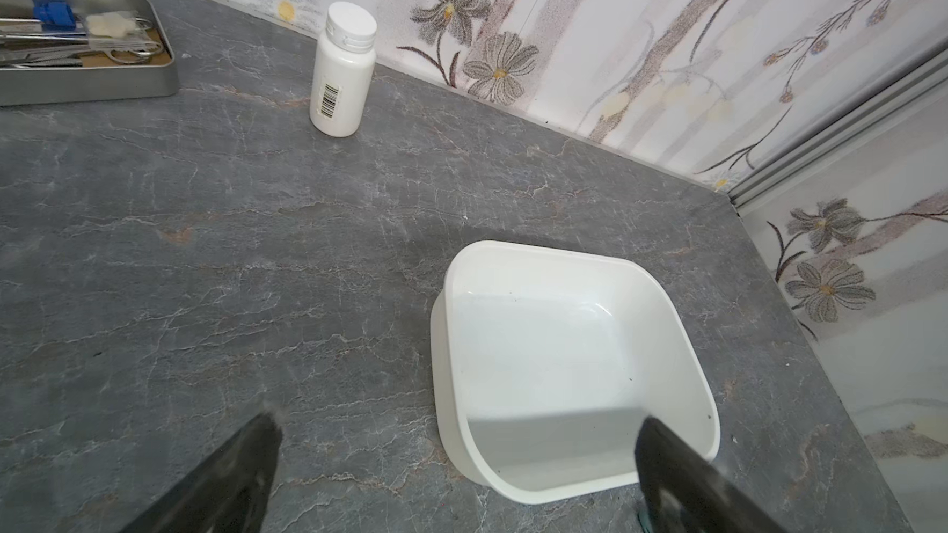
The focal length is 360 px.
Prompt: How far is the white bottle at (344, 57) in front of your fingers, counting only the direction they point, in cm? Tell me briefly.
Response: Still 26.9 centimetres.

Prompt: what's the side-to-side gap from the fingers to the white bottle at (344, 57)
Answer in cm. Tell me briefly.
Response: Just about 9.0 centimetres to the left.

Prompt: From the tips of the fingers, how far forward along the approach axis is the white rounded plastic storage box at (563, 352), in cm? Tell me briefly.
Response: Close to 19.2 centimetres.

